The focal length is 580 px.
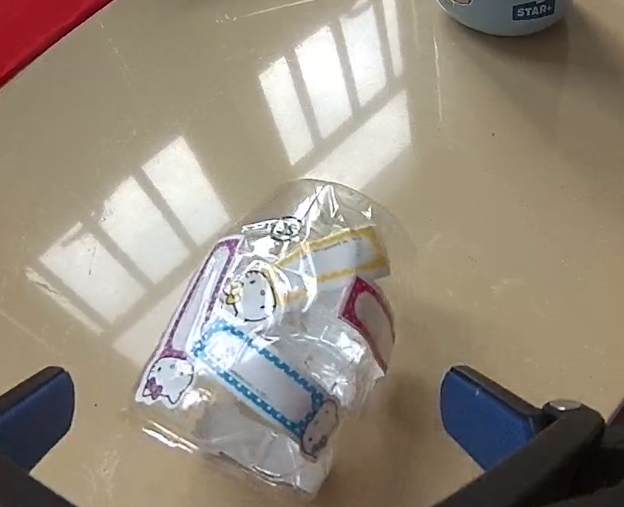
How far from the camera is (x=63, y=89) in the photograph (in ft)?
1.104

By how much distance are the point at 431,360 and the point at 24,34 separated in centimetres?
37.2

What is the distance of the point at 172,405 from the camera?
0.484 ft

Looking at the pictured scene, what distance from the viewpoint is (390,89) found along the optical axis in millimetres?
279

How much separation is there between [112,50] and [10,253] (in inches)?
6.02

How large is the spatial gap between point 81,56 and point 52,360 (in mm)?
215

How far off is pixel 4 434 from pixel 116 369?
0.445 ft

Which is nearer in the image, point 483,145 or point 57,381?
point 57,381

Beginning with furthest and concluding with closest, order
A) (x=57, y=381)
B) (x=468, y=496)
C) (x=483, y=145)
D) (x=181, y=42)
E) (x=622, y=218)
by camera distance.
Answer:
(x=181, y=42) > (x=483, y=145) > (x=622, y=218) > (x=57, y=381) > (x=468, y=496)

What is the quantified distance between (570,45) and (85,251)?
272 millimetres

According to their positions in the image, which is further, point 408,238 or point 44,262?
point 44,262

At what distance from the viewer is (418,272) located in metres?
0.228

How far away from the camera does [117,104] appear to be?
316 mm

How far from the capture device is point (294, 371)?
147 millimetres

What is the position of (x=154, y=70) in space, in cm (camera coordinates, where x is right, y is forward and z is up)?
(-9.4, 32.5, 11.0)

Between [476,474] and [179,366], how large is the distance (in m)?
0.110

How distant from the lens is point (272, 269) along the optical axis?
160mm

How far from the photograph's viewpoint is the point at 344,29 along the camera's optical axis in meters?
0.309

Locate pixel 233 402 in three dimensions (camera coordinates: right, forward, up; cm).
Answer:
(-2.0, 14.5, -3.9)

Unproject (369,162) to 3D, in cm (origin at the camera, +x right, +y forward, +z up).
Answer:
(2.7, 25.9, 4.1)

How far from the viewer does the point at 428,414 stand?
200mm

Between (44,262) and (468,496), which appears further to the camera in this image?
(44,262)

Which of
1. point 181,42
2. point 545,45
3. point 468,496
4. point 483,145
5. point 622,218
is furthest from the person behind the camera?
point 181,42
